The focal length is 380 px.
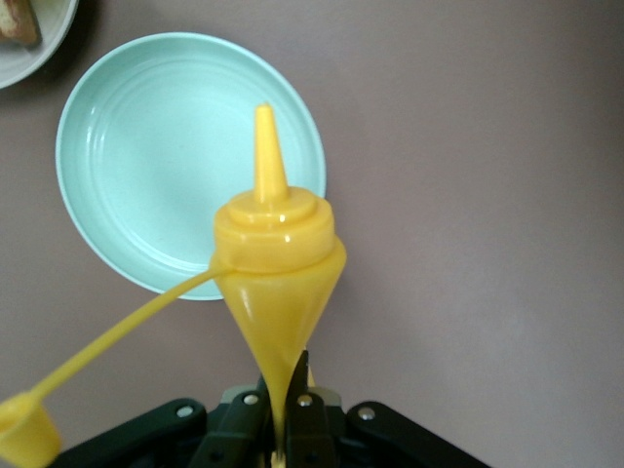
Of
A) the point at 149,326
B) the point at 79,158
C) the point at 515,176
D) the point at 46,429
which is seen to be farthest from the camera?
the point at 149,326

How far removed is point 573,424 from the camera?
0.398 m

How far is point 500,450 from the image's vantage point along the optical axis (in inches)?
15.97

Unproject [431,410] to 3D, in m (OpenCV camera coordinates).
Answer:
(0.120, 0.181, 0.386)

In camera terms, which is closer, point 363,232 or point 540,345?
point 363,232

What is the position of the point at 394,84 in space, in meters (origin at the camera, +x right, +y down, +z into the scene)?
(0.062, -0.117, 0.290)

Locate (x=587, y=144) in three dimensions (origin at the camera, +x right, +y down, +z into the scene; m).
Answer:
(0.226, -0.075, 0.309)

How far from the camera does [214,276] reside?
11.0 centimetres

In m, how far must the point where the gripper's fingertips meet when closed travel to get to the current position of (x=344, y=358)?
0.211

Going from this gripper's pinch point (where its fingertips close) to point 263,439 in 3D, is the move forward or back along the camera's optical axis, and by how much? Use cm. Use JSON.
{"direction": "back", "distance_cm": 5.4}

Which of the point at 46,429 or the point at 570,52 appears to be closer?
the point at 46,429

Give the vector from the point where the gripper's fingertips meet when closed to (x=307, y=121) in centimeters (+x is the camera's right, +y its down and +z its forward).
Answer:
(0.6, -14.1, 10.5)

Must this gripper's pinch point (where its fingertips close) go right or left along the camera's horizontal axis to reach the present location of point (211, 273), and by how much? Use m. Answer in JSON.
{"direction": "left", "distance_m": 0.020}

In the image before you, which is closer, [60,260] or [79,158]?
[79,158]

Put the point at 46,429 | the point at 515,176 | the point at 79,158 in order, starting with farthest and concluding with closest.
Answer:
the point at 515,176 → the point at 79,158 → the point at 46,429

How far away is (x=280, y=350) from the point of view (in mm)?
112

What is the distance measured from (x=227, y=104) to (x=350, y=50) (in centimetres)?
10.1

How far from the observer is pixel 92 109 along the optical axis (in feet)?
0.893

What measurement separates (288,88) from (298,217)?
17.7 centimetres

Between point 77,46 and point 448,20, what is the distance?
10.77 inches

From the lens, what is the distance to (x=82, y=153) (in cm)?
28.2

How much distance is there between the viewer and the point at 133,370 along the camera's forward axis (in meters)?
0.361

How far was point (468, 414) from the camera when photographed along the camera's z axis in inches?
15.31

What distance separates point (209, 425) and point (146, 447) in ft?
0.065

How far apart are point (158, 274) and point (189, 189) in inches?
2.95

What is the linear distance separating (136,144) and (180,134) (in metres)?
0.035

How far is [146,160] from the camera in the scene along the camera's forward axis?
295 mm
